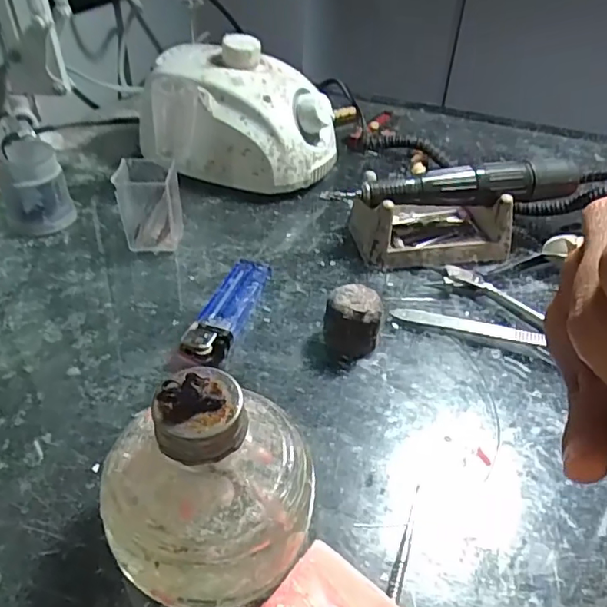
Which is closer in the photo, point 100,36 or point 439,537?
point 439,537

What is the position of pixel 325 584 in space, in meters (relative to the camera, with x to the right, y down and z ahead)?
(0.008, 0.101, 0.198)

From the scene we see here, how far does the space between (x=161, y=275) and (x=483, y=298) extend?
202mm

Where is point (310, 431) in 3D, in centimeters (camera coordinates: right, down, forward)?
(0.3, 6.0, 26.0)

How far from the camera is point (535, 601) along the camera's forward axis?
0.679ft

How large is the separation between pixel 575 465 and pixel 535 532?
0.118m

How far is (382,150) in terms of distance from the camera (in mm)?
499

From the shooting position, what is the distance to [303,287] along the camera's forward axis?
344 mm

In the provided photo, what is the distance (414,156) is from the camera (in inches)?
18.83

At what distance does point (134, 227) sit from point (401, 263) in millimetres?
176

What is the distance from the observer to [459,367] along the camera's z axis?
0.298 meters

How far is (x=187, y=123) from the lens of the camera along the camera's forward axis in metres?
0.399

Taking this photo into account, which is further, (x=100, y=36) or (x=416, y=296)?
(x=100, y=36)

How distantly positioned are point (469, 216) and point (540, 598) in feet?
0.841

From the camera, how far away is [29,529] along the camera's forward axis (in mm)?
220

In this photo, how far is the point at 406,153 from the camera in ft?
1.611

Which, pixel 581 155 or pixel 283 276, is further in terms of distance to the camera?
pixel 581 155

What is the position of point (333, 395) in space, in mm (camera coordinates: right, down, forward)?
(15, 46, 278)

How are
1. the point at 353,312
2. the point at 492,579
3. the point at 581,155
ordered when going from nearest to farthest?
1. the point at 492,579
2. the point at 353,312
3. the point at 581,155

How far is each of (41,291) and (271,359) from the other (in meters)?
0.149

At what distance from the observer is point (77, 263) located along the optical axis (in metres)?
0.353

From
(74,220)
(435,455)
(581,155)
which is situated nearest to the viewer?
(435,455)

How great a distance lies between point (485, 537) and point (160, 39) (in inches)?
24.40
